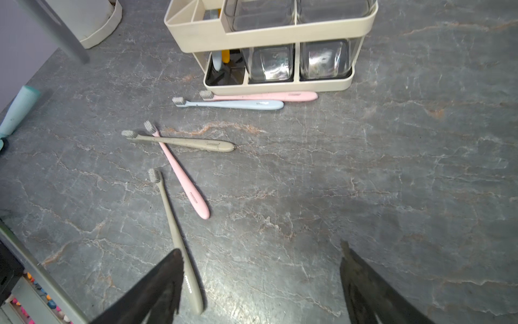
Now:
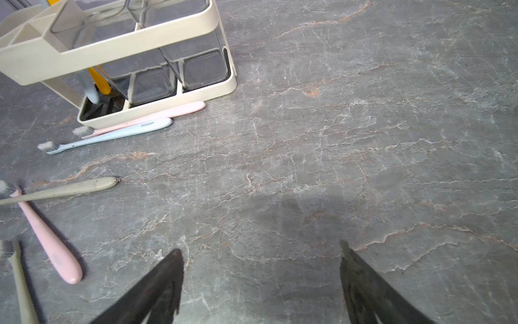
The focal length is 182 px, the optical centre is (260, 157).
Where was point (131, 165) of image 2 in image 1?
[245, 137]
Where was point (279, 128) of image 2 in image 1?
[391, 142]
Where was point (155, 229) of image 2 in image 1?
[264, 199]
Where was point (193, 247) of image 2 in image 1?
[296, 225]
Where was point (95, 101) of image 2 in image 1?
[218, 69]
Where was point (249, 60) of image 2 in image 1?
[368, 57]
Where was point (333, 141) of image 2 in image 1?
[448, 173]
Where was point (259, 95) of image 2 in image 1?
[374, 100]
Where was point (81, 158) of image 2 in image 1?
[202, 117]
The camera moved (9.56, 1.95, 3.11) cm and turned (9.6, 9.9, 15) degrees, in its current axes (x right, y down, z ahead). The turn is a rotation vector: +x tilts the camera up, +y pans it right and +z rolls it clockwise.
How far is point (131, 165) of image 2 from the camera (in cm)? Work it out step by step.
Same point in image 1: (245, 137)
Lens distortion: small
With the camera's turn undone = (245, 137) rotated by (-9.6, -9.9, -15) degrees = (212, 176)
Shift in x = 212 - 131 = 81 px
Pixels from centre = 212 - 260 = -48 px
Depth = (focal length · move right - pixels from centre · move ahead) / shift = (182 · 9.56 - (-48) · 3.11) / 81 = (1739.92 - (-149.28)) / 81 = 1889.2 / 81 = 23.3 cm
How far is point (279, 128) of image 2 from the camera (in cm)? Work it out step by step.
Same point in image 1: (391, 142)
Lens distortion: small
With the camera's turn undone = (391, 142) rotated by (-9.6, -9.9, -15) degrees = (344, 146)
Shift in x = 344 - 279 = 65 px
Pixels from centre = 344 - 260 = 84 px
Depth = (focal length · move right - pixels from centre · move ahead) / shift = (182 · 9.56 - 84 · 3.11) / 65 = (1739.92 - 261.24) / 65 = 1478.68 / 65 = 22.7 cm
